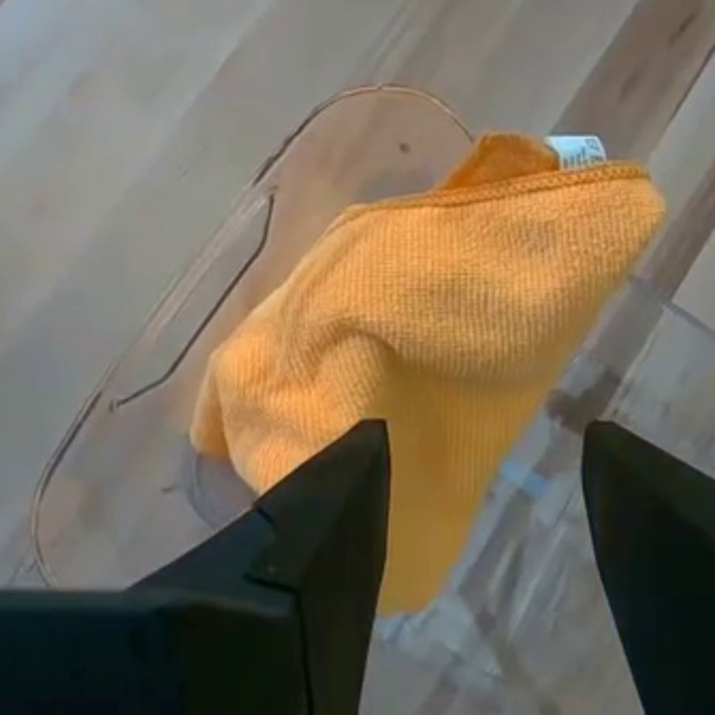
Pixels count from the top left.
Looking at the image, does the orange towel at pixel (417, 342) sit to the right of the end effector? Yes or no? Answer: No
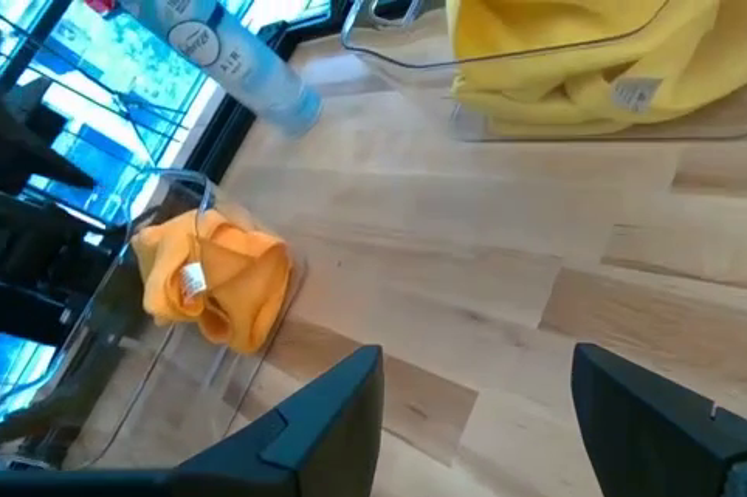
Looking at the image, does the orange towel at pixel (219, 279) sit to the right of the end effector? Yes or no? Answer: No
